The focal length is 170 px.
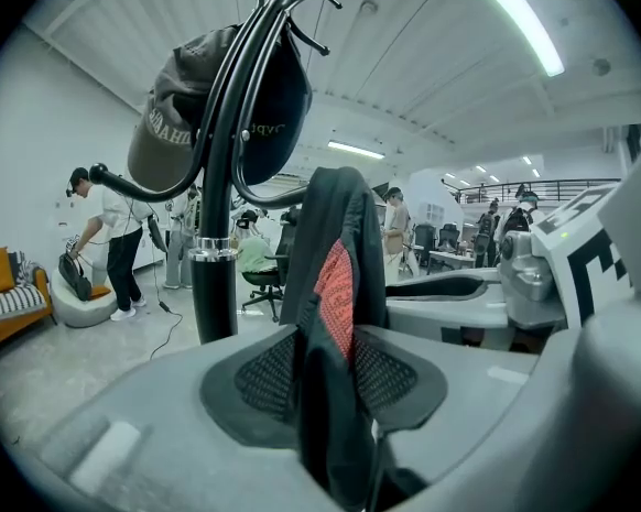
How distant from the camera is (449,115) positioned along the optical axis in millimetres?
1577

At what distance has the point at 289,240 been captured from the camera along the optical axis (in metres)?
1.974

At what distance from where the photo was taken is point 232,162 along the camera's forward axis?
13.9 centimetres

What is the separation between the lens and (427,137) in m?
2.147

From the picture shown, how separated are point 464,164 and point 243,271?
464.9cm

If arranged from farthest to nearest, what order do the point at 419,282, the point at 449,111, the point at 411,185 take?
the point at 411,185 > the point at 449,111 > the point at 419,282

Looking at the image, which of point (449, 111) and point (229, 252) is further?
point (449, 111)

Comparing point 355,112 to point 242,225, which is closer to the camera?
point 355,112

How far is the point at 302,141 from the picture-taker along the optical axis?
3.208 m

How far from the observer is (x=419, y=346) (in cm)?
7.0

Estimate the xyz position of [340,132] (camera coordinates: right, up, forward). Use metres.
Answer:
(0.387, 2.385, 2.720)

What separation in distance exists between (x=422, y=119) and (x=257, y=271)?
3.267 metres

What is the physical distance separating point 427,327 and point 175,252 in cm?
277.7

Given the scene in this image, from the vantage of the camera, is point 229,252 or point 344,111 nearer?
point 229,252

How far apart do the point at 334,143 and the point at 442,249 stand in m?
3.367

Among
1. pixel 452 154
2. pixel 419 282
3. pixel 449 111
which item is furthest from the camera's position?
pixel 452 154

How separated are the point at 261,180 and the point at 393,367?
20.6 centimetres

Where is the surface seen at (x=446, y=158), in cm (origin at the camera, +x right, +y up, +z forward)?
(263.6, 201.5, 261.2)

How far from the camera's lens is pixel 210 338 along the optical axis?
163mm

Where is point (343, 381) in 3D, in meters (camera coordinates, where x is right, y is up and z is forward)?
(0.014, -0.081, 0.093)

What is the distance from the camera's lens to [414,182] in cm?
346.4

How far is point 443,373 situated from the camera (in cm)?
4.8

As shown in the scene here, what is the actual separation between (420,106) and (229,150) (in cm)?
292.5
